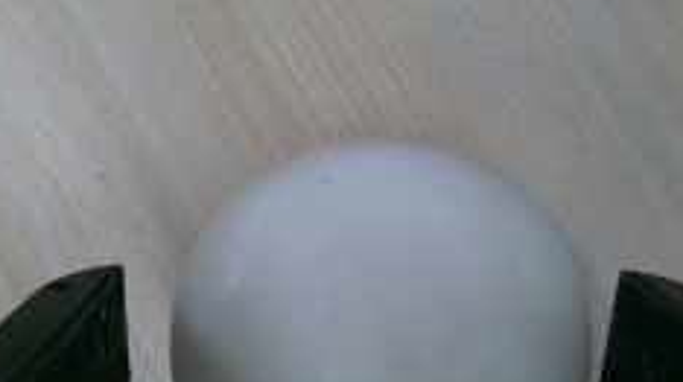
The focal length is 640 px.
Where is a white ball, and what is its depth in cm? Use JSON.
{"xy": [383, 328], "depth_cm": 9.1}
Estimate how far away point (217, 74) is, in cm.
12.8
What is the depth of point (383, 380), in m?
0.091
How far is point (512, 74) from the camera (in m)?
0.125
